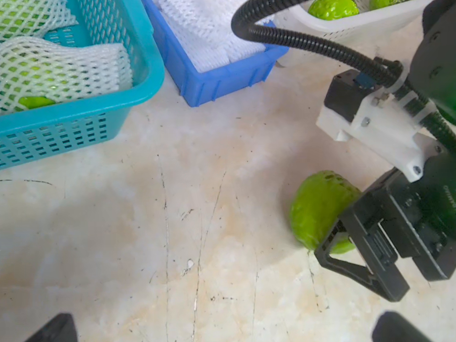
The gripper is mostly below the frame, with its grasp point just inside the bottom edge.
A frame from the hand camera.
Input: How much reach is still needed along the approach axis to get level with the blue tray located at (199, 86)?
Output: Approx. 26.3 cm
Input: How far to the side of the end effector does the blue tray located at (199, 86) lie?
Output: 2.6 cm to the left
